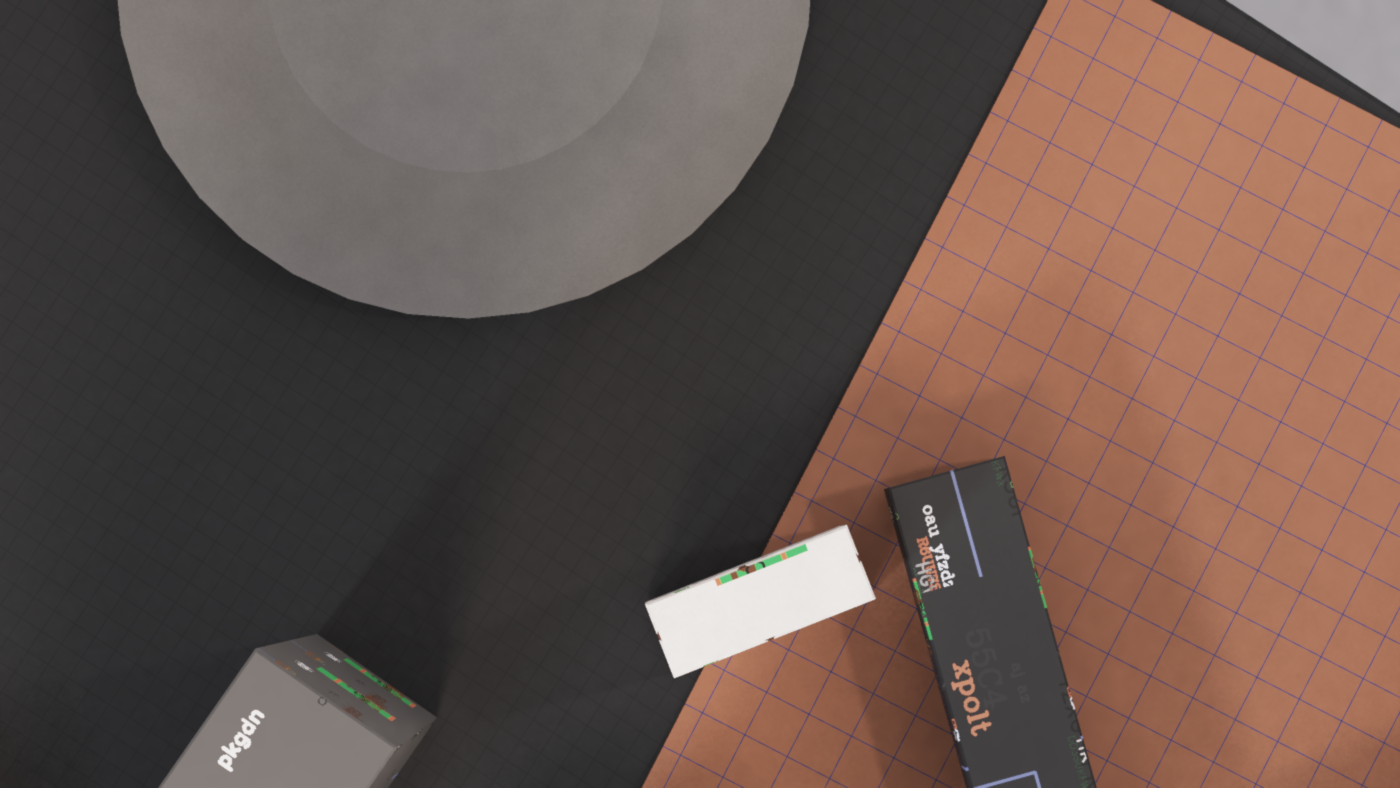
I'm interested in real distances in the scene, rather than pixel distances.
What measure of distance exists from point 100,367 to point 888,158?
0.946ft

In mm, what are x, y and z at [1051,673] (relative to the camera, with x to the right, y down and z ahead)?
(122, 97, 1846)

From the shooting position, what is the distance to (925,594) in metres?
1.846

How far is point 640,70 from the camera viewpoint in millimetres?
1886

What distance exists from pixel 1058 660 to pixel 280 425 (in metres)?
0.287

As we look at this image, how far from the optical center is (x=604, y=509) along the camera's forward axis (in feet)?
6.186

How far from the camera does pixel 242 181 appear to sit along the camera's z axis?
6.151 ft

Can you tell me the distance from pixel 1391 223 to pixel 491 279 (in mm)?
319

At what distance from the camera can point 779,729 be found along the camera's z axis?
1.881 meters

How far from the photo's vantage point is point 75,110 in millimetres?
1888

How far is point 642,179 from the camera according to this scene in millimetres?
1878

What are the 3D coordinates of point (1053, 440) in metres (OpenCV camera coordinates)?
(0.125, 0.016, 1.885)

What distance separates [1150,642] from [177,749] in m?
0.345

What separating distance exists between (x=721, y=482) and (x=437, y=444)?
0.332ft

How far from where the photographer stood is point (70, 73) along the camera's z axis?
6.196 feet

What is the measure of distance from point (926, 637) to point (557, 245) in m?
0.189

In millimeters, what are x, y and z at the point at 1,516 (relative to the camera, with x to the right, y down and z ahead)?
(-247, 43, 1884)

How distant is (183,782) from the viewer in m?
1.590
